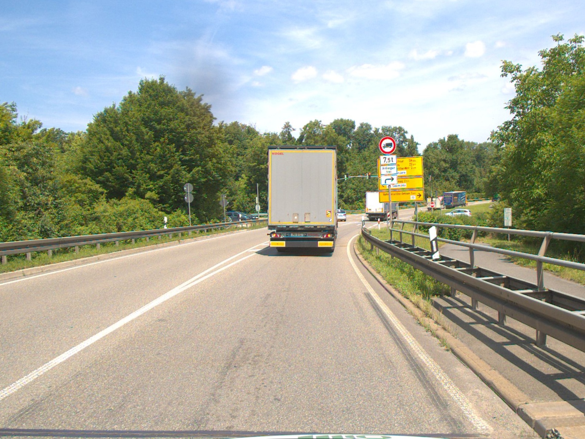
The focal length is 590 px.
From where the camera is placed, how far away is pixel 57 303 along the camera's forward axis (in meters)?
10.1

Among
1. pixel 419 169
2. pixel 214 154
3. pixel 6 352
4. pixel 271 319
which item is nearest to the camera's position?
pixel 6 352

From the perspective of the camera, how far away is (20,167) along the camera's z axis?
22921mm

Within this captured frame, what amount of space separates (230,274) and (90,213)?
16834mm

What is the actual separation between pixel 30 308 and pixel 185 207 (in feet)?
119

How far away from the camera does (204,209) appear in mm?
48626

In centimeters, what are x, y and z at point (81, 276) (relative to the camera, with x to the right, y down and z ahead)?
(-516, 132, 1466)

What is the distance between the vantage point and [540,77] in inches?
859

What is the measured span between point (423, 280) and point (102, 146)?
33075 millimetres

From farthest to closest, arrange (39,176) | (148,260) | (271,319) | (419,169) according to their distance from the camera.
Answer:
(419,169) > (39,176) > (148,260) > (271,319)

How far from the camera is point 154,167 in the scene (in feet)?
131

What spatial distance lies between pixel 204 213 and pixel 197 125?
23.1 feet

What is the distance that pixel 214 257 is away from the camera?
21064mm

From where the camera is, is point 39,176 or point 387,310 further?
point 39,176

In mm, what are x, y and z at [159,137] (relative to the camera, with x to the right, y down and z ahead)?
(-9658, -5681, 43460)

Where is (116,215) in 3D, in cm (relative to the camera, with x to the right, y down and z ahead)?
(-905, -19, 3079)

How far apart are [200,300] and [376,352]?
481 centimetres

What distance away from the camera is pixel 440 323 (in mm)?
7801

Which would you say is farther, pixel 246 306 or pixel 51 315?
pixel 246 306

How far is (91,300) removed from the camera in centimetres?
1044

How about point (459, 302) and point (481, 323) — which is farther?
point (459, 302)

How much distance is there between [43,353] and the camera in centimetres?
656

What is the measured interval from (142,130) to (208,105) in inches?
372
